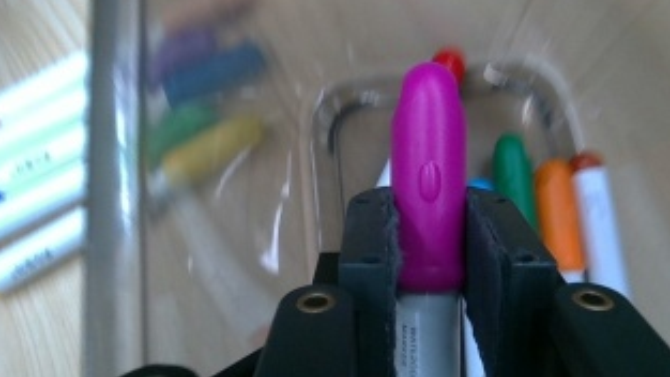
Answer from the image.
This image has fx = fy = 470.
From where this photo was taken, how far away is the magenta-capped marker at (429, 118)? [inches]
4.4 inches

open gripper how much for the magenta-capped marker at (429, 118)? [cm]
1.7 centimetres

